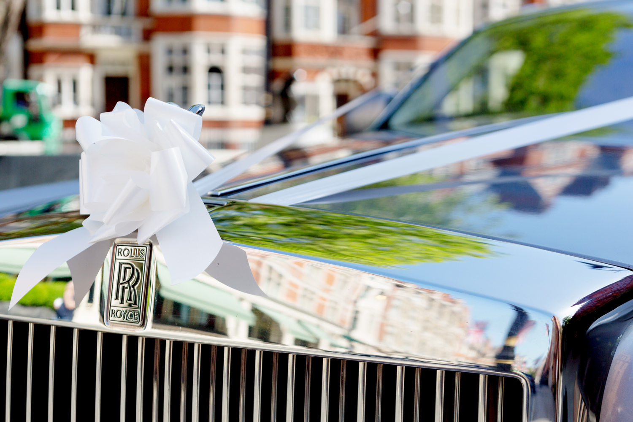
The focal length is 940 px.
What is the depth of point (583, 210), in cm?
73.4
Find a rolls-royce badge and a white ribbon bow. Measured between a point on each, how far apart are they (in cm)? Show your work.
Rolls-royce badge: at (128, 284), depth ≈ 70.1 cm
White ribbon bow: at (141, 201), depth ≈ 68.2 cm
Offset in the image plane ≈ 6.3 cm
Depth offset = 70.1 - 68.2 = 1.9 cm
Total distance = √(offset in the image plane² + depth offset²) = √(6.3² + 1.9²) = 6.6 cm
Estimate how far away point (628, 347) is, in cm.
61.7
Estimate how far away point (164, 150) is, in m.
0.67
